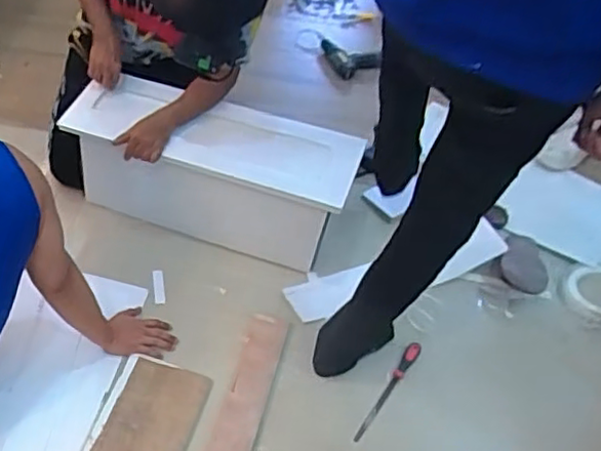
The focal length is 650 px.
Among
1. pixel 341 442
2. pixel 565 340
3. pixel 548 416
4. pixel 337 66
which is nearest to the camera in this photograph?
pixel 341 442

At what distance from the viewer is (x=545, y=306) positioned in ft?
5.814

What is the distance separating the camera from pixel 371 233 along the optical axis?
2.100m

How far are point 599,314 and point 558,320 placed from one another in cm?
9.2

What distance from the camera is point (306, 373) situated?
1525mm

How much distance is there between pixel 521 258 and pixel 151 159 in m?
0.966

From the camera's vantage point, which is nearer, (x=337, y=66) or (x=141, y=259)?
(x=141, y=259)

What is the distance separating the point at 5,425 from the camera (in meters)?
1.314

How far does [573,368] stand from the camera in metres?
1.686

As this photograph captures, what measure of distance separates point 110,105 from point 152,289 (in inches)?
19.35

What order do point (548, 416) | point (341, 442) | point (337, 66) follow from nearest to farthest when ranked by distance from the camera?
point (341, 442), point (548, 416), point (337, 66)

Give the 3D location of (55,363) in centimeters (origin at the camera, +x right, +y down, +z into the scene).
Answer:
(-57.9, 32.5, 144.8)

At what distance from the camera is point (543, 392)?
1.624 meters

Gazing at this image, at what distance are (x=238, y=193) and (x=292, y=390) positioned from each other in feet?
1.595

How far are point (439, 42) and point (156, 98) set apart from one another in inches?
35.70

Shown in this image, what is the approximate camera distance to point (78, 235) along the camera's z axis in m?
1.792

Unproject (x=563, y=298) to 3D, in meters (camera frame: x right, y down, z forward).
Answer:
(0.625, 0.193, 1.790)

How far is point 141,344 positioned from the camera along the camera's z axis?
151.4 centimetres

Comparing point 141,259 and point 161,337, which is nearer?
point 161,337

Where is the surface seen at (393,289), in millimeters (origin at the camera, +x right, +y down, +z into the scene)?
(181, 138, 1426)

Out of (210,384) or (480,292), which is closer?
(210,384)

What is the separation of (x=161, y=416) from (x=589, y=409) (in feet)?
3.128

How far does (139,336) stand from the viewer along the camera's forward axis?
1.528 meters
